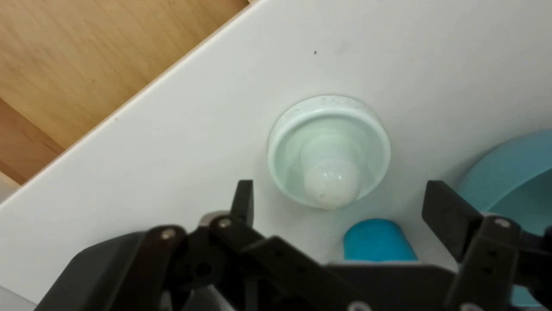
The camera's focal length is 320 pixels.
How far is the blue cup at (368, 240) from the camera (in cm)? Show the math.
True size: about 6.2 cm
Edge pixels: (343, 240), (407, 240)
Size in the image = 407 - 343 = 64 px
Depth = focal length * true size / size in the image = 320 * 6.2 / 64 = 31.0 cm
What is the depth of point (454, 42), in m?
0.231
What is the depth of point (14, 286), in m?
0.398
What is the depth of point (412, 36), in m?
0.229
